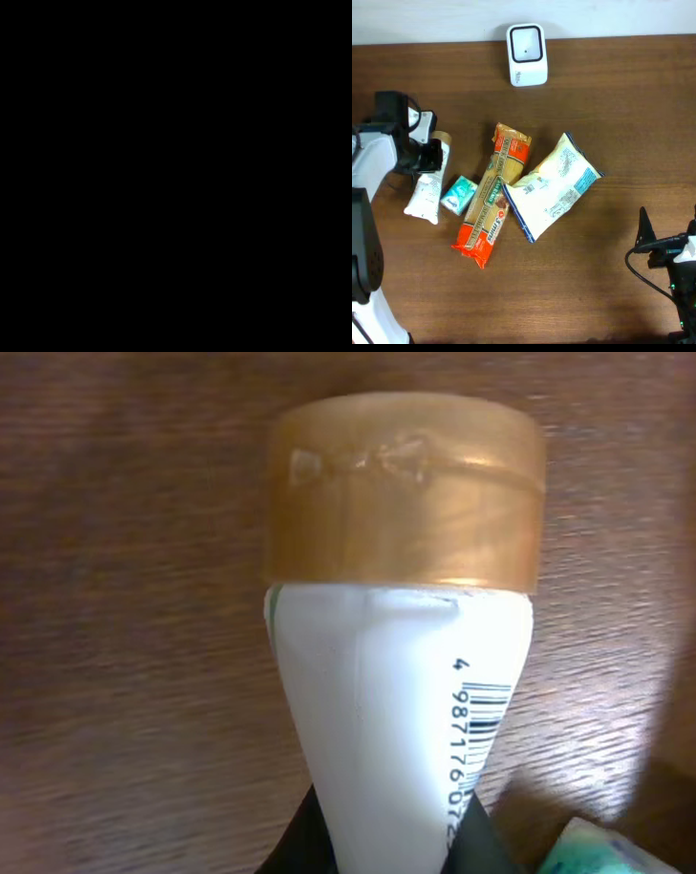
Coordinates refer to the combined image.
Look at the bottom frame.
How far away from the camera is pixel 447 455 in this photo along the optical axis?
6.0 cm

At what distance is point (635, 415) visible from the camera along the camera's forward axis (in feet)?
0.358

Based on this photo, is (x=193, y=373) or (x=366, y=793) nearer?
(x=366, y=793)

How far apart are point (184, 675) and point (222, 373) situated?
6.3 cm

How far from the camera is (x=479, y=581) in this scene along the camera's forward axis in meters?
0.063

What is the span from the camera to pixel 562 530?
111 millimetres

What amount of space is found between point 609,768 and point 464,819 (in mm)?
80

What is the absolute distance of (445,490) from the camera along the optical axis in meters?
0.061

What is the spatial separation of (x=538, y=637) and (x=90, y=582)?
0.101 metres

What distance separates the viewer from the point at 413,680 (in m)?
0.060

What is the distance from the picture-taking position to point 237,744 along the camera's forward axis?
0.360 ft

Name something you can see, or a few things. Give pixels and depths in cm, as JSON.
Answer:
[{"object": "white tube", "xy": [391, 686], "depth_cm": 6.0}]

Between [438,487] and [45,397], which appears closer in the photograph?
[438,487]

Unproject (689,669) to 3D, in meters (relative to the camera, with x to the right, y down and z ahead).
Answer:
(0.095, 0.016, 0.122)

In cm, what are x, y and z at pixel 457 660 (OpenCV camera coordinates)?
(1.4, 0.6, 6.1)

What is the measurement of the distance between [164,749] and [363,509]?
7.6cm

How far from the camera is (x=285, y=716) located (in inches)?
4.32

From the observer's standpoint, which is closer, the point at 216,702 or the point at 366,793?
the point at 366,793
